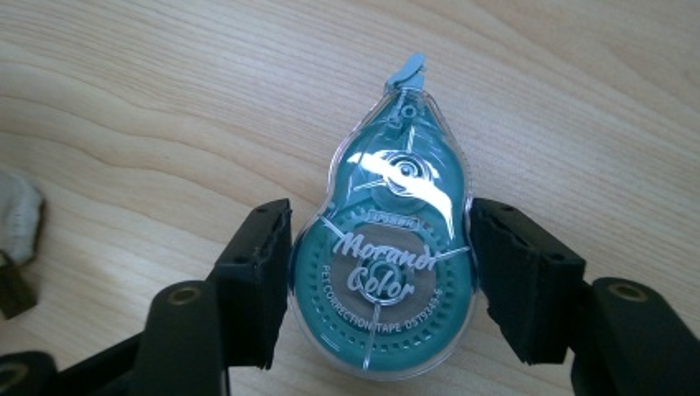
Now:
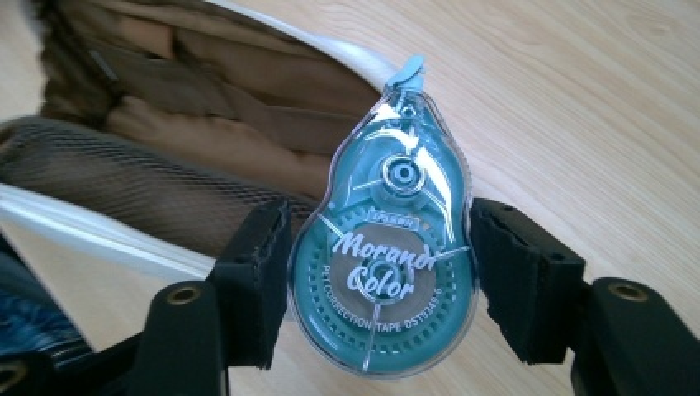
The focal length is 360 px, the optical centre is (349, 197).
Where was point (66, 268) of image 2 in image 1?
out of view
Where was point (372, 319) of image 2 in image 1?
moved
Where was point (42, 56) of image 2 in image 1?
out of view
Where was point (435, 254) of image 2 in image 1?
moved
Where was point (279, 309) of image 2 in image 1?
on the gripper
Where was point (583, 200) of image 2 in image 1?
[327, 117]
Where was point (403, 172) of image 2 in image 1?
moved
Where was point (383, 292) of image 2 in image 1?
moved
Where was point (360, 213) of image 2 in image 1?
moved
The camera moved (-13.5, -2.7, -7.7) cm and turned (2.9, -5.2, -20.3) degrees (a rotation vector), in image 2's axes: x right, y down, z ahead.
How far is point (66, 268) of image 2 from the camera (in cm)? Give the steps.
In image 1: out of view, so can't triangulate
Depth ~ 23.7 cm
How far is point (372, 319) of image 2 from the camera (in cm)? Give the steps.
In image 1: it moved, so can't triangulate
Depth ~ 7.9 cm
